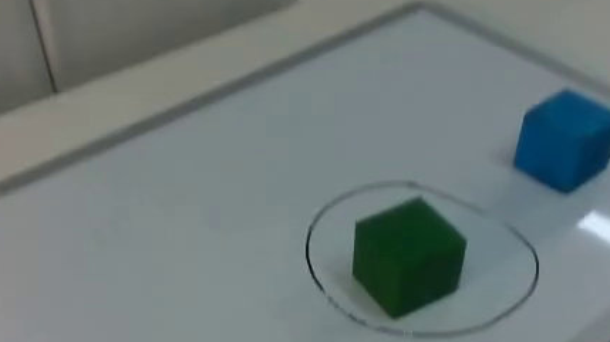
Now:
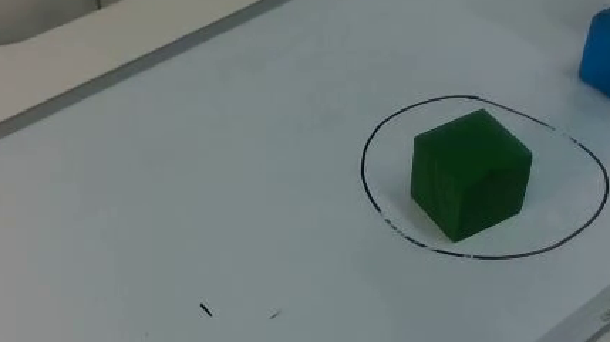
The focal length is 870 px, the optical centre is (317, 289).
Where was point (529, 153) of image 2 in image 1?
[463, 238]
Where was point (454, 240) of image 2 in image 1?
[394, 318]
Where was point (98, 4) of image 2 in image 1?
[54, 88]
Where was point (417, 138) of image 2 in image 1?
[358, 223]
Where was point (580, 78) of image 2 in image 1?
[516, 165]
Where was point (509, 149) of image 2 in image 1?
[445, 234]
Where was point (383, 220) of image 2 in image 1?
[326, 299]
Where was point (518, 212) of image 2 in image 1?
[454, 291]
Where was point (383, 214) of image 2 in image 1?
[326, 294]
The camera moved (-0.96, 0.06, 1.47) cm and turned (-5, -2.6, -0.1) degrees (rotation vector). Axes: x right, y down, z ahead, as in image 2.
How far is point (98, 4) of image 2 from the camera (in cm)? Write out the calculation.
Same point in image 1: (54, 88)
Lens distortion: small
With the camera's turn undone = (54, 88) rotated by (5, 2.6, 0.1) degrees = (91, 9)
Disparity in x = 91 - 98 = -7 px, too small to triangulate
Estimated depth: about 77.0 cm
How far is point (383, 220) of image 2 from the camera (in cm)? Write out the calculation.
Same point in image 1: (326, 299)
Lens distortion: small
With the camera's turn undone = (326, 299) rotated by (5, 2.6, 0.1) degrees = (366, 223)
Disparity in x = 366 - 383 = -17 px
Pixels from centre = 366 - 317 = 49 px
Depth = (focal length * move right - pixels from centre * move ahead) / disparity = (870 * (-0.96) - 49 * 1.47) / (-17) = (-835.2 - 72.03) / (-17) = -907.23 / (-17) = 53.4 cm
